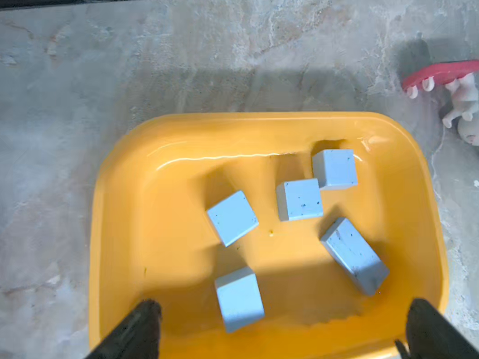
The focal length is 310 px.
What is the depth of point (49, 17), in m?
0.27
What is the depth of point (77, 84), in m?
0.26
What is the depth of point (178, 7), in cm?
30.1
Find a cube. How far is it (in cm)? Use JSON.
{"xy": [344, 241], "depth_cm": 26.8}
